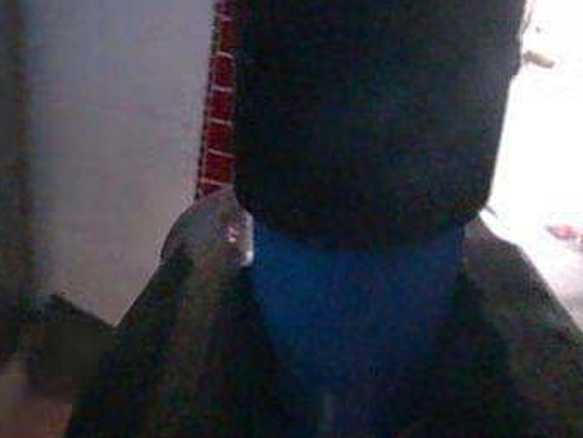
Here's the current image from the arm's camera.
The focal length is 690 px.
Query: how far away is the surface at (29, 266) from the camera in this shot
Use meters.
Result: 1.126 metres
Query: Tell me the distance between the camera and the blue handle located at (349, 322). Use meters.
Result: 0.068 metres
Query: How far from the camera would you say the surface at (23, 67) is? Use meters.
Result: 1.001 metres
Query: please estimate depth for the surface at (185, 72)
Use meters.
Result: 0.955 metres
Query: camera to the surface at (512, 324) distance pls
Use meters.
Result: 0.064 metres
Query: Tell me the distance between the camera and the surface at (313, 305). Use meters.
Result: 0.067 metres
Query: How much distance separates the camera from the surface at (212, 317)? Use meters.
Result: 0.064 metres
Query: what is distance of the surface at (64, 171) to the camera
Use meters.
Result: 1.090 metres
